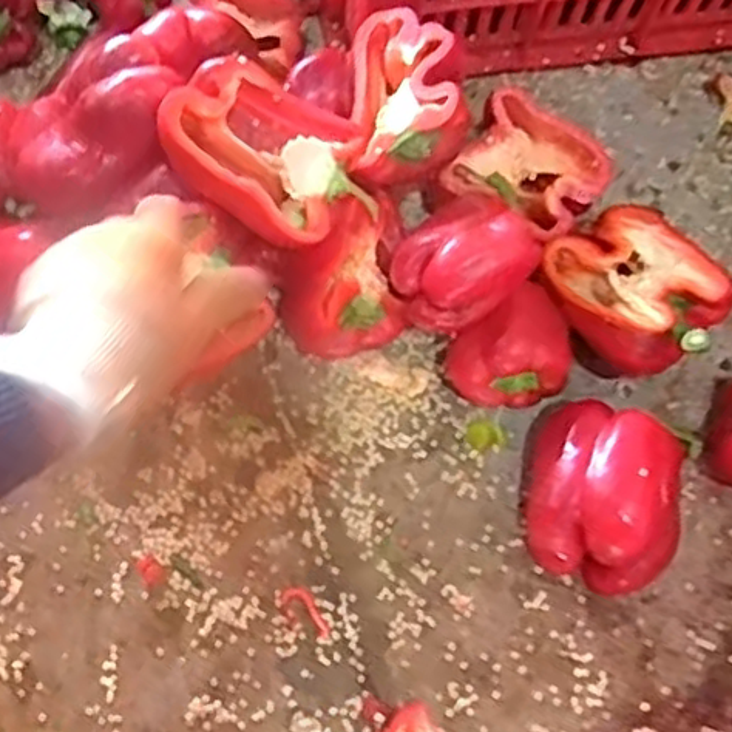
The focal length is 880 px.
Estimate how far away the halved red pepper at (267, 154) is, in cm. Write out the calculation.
Edges: (174, 89), (375, 216)
Actual size ≈ 13.4 cm
Size in pixels = sqrt((375 - 174)^2 + (216 - 89)^2) = 238 px
Distance = focal length * actual size / size in pixels = 880 * 13.4 / 238 = 49.5 cm
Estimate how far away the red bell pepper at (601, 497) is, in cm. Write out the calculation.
Edges: (601, 401), (603, 595)
Actual size ≈ 10.9 cm
Size in pixels = sqrt((603 - 601)^2 + (595 - 401)^2) = 194 px
Distance = focal length * actual size / size in pixels = 880 * 10.9 / 194 = 49.4 cm
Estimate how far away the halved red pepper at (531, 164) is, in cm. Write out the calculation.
Edges: (486, 102), (611, 181)
Actual size ≈ 9.2 cm
Size in pixels = sqrt((611 - 486)^2 + (181 - 102)^2) = 148 px
Distance = focal length * actual size / size in pixels = 880 * 9.2 / 148 = 54.7 cm
